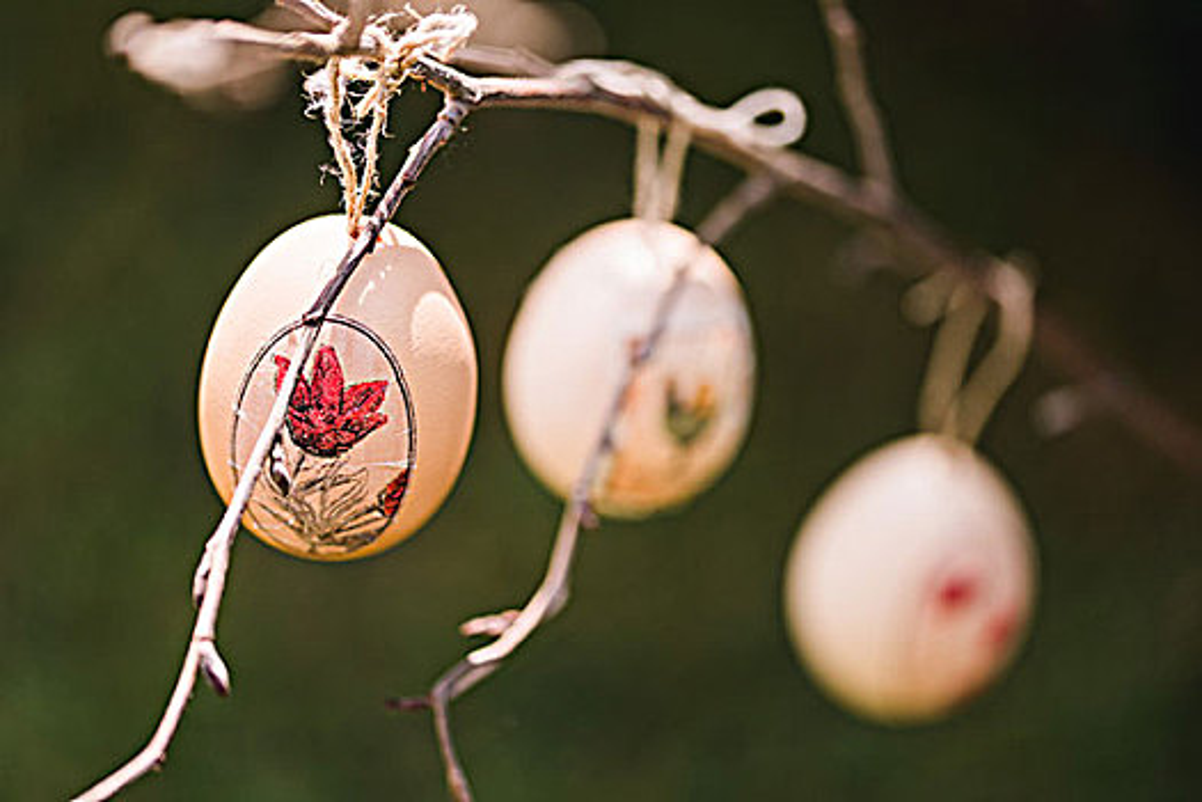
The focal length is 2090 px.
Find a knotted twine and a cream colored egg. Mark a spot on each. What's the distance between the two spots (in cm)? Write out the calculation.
Knotted twine: pixel (376, 92), depth ~ 28.7 cm
Cream colored egg: pixel (342, 395), depth ~ 30.0 cm
Gap in the image plane ~ 4.2 cm
Depth gap = 30.0 - 28.7 = 1.3 cm
Total distance = sqrt(gap in the image plane**2 + depth gap**2) = sqrt(4.2**2 + 1.3**2) = 4.4 cm
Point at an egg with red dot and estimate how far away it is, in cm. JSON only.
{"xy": [912, 580], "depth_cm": 44.5}
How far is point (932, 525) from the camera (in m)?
0.45
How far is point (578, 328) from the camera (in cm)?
40.0
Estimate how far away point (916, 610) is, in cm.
44.4
